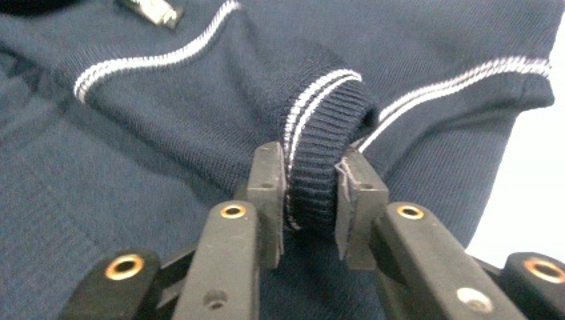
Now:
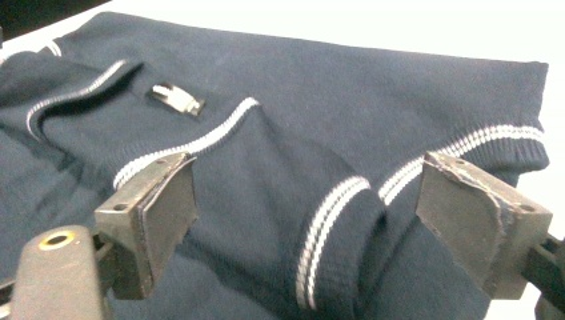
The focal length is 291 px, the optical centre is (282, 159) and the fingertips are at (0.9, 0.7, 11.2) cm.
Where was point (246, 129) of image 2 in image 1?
[227, 36]
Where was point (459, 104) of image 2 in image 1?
[468, 34]
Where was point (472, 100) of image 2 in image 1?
[483, 31]
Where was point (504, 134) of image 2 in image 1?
[511, 67]
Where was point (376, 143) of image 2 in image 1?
[374, 71]
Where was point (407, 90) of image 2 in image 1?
[412, 17]
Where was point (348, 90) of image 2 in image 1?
[348, 12]
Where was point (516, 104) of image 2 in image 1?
[528, 39]
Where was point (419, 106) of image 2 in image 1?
[424, 34]
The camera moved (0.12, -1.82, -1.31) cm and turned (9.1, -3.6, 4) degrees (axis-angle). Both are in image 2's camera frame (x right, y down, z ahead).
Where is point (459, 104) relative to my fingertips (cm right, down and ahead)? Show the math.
Same point in image 1: (468, 34)
Lens distortion: small
Corrected for the turn = (468, 34) rotated by (-9.1, 3.6, -4) degrees = (475, 69)
Parallax in y = 69 − 104 = -35 px
Pixels from centre = 69 − 159 = -90 px
Depth = (focal length × move down − pixels from centre × move ahead) ÷ parallax = (291 × (-1.82) − (-90) × (-1.31)) ÷ (-35) = (-529.62 − 117.9) ÷ (-35) = -647.52 ÷ (-35) = 18.5 cm
Right of the camera = (x − centre x) × depth ÷ focal length = (459 − 282) × 18.5 ÷ 291 = 11.3 cm
Down from the camera = (y − centre y) × depth ÷ focal length = (104 − 159) × 18.5 ÷ 291 = -3.5 cm
Offset = (right, down, depth) − fingertips = (11.3, -3.5, 18.5) − (0.9, 0.7, 11.2) = (10.4, -4.2, 7.3) cm
Between the fingers? no
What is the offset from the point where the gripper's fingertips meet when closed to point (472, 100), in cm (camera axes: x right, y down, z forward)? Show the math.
Same point in image 1: (483, 31)
Lens distortion: small
Corrected for the turn = (483, 31) rotated by (-9.1, 3.6, -4) degrees = (490, 65)
Parallax in y = 65 − 100 = -35 px
Pixels from centre = 65 − 159 = -94 px
Depth = (focal length × move down − pixels from centre × move ahead) ÷ parallax = (291 × (-1.82) − (-94) × (-1.31)) ÷ (-35) = (-529.62 − 123.14) ÷ (-35) = -652.76 ÷ (-35) = 18.7 cm
Right of the camera ≈ 12.4 cm
Down from the camera ≈ -3.8 cm
Offset = (right, down, depth) − fingertips = (12.4, -3.8, 18.7) − (0.9, 0.7, 11.2) = (11.5, -4.5, 7.5) cm
Between the fingers? no
